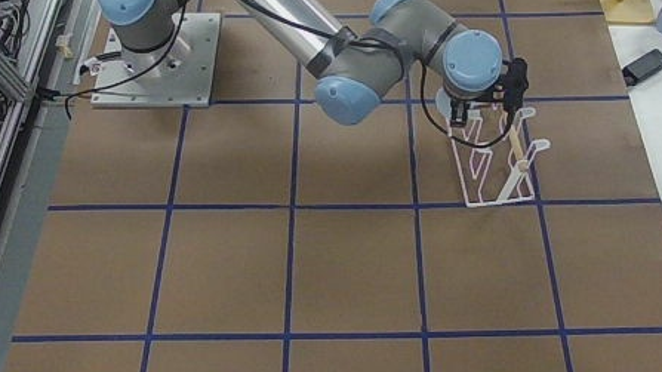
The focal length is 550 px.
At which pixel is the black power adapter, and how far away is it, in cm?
(650, 62), 129.4 cm
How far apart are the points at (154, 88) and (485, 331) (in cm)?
82.4
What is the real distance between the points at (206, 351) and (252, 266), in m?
0.161
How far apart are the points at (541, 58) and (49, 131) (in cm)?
178.8
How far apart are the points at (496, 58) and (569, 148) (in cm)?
50.9
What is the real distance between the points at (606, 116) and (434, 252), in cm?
48.2
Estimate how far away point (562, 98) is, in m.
1.181
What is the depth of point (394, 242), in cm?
102.6
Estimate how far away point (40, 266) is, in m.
1.010
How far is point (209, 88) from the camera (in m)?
1.188
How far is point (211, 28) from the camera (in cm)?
126.6
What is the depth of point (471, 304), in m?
0.968
